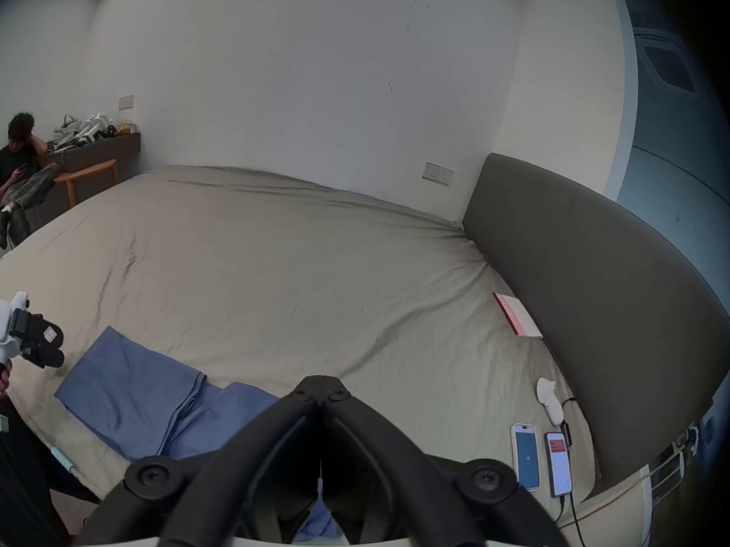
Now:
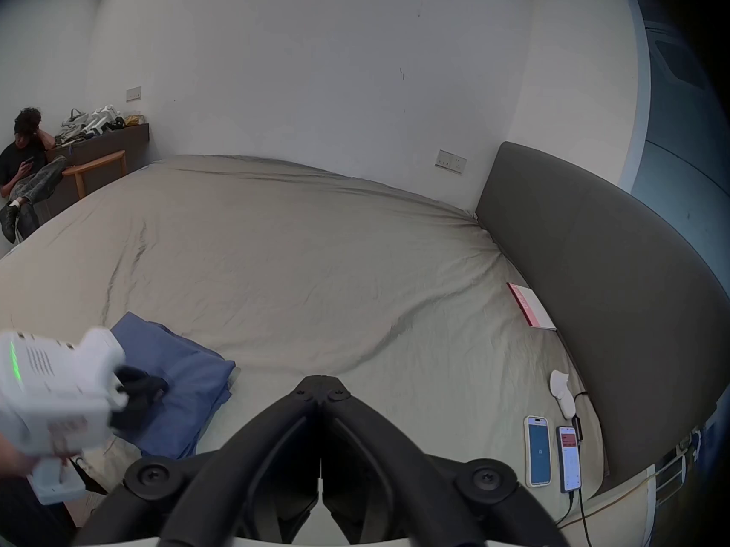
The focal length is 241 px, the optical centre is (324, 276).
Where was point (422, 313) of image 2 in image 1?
[407, 325]
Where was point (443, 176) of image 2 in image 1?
[430, 187]
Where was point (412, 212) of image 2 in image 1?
[399, 224]
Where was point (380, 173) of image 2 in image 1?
[367, 185]
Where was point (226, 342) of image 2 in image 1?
[214, 355]
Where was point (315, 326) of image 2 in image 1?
[301, 339]
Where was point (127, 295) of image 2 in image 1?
[117, 307]
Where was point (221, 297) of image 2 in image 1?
[209, 310]
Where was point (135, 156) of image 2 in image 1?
[126, 166]
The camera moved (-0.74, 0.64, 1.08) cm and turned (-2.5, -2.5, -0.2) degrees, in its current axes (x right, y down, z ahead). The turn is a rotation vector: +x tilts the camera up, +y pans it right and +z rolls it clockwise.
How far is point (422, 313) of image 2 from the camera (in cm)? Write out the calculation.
Same point in image 1: (407, 325)
Lens distortion: small
Without the rotation = (407, 325) rotated by (2.5, 2.5, 0.2) degrees = (418, 315)
Disparity in x = 418 - 422 = -4 px, too small to triangulate
Depth ≈ 51.8 cm
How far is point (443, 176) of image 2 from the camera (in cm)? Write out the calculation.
Same point in image 1: (430, 187)
Lens distortion: too large to triangulate
Depth ≈ 120.6 cm
